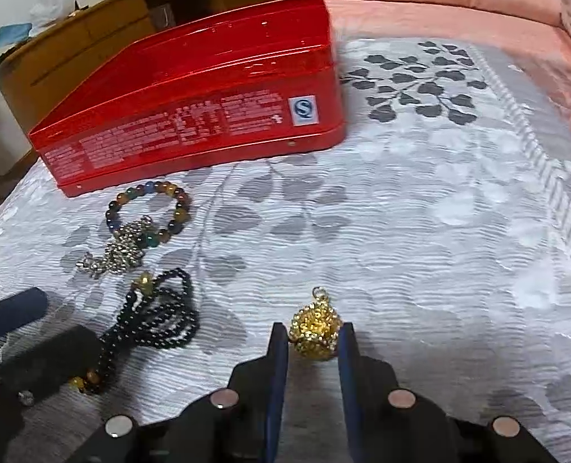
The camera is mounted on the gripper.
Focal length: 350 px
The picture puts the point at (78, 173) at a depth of nine inches.
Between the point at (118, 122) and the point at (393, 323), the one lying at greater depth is the point at (118, 122).
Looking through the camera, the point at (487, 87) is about ten inches away.
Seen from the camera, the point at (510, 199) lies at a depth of six inches.
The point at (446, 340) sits five inches from the camera.
